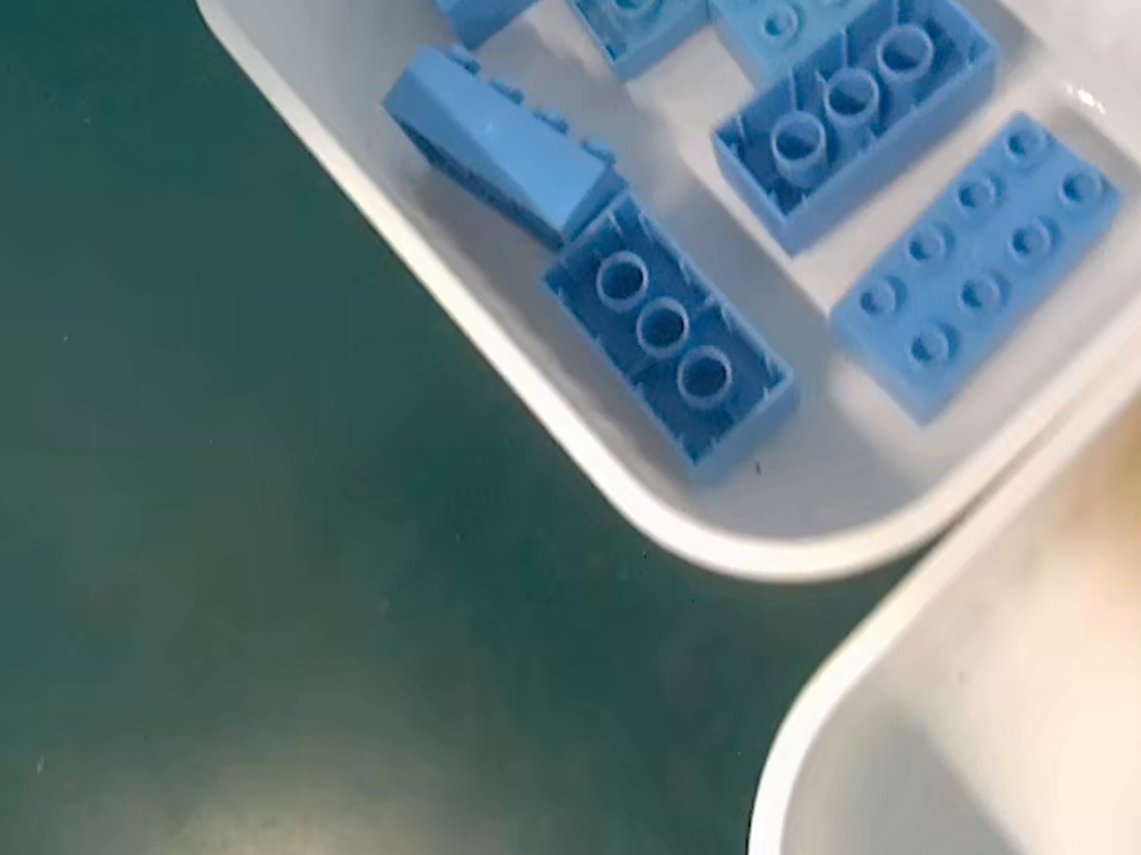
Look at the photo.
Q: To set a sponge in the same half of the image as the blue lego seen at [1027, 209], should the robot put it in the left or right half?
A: right
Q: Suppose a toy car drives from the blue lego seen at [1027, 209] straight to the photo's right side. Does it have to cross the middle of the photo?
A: no
